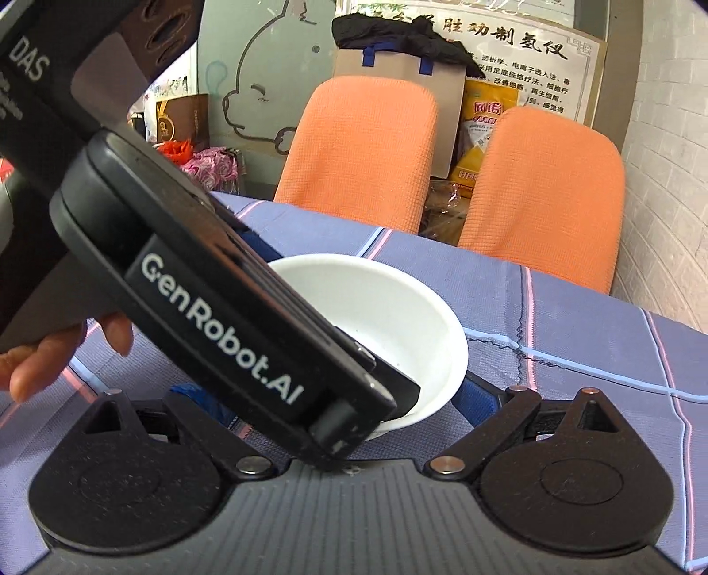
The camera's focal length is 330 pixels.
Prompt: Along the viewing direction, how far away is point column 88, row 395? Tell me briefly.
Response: Point column 88, row 395 is at a depth of 5.9in.

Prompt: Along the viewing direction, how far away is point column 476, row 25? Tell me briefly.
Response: Point column 476, row 25 is at a depth of 31.2in.

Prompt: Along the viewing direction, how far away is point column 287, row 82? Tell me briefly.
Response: Point column 287, row 82 is at a depth of 47.7in.

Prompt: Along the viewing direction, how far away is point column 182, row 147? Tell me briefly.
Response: Point column 182, row 147 is at a depth of 49.2in.

